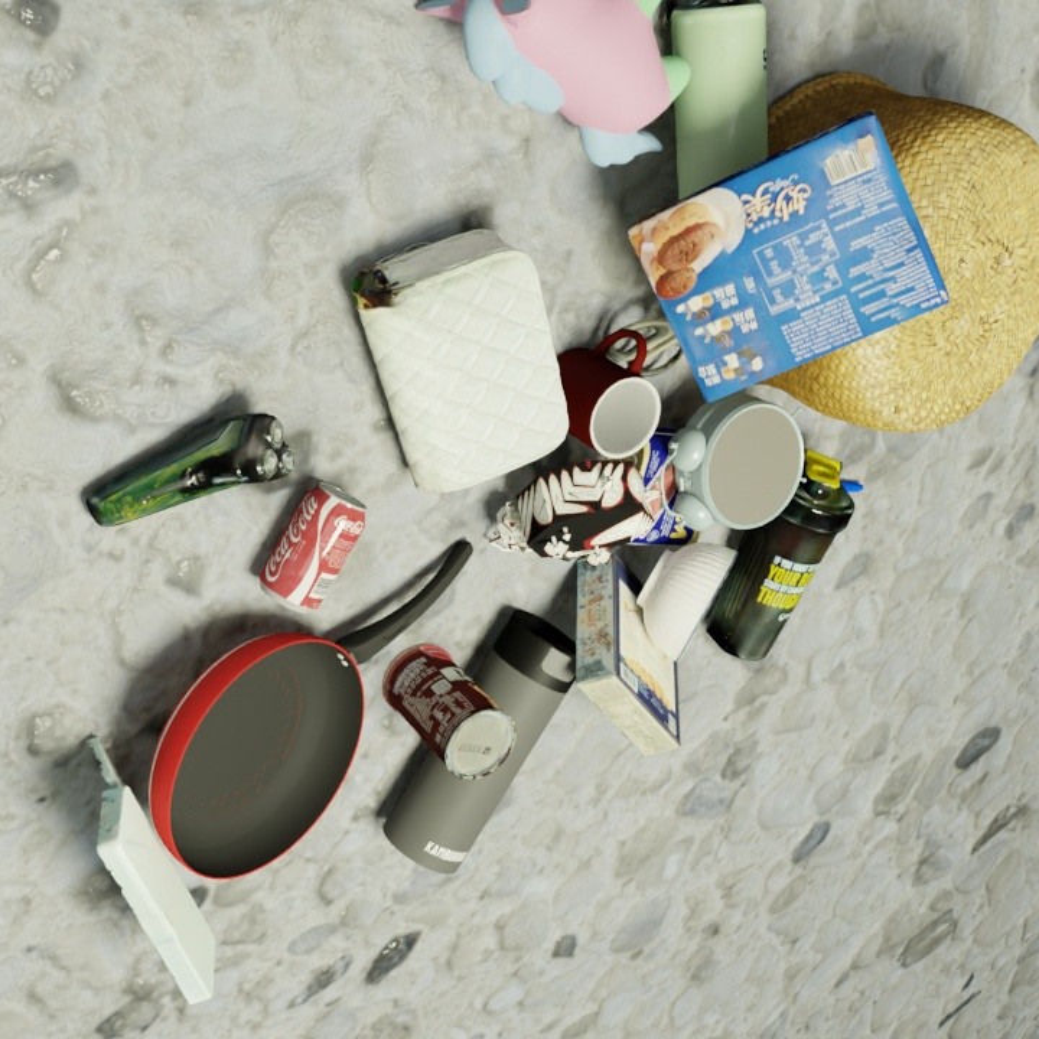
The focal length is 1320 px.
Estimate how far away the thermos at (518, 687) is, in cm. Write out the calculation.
Edge pixels: (551, 623), (407, 857)
True size parallel to the image plane ≈ 25.7 cm
Size in pixels = sqrt((551 - 407)^2 + (857 - 623)^2) = 275 px
Distance = focal length * true size / size in pixels = 1320 * 25.7 / 275 = 123.4 cm
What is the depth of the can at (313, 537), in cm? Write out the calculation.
Edge pixels: (345, 493), (282, 604)
True size parallel to the image plane ≈ 10.2 cm
Size in pixels = sqrt((345 - 282)^2 + (604 - 493)^2) = 128 px
Distance = focal length * true size / size in pixels = 1320 * 10.2 / 128 = 105.2 cm
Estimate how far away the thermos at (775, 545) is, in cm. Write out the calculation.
Edge pixels: (838, 460), (720, 648)
True size parallel to the image plane ≈ 22.5 cm
Size in pixels = sqrt((838 - 720)^2 + (648 - 460)^2) = 222 px
Distance = focal length * true size / size in pixels = 1320 * 22.5 / 222 = 133.8 cm
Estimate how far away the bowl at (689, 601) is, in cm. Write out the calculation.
Edge pixels: (722, 544), (661, 653)
True size parallel to the image plane ≈ 11.6 cm
Size in pixels = sqrt((722 - 661)^2 + (653 - 544)^2) = 125 px
Distance = focal length * true size / size in pixels = 1320 * 11.6 / 125 = 122.5 cm
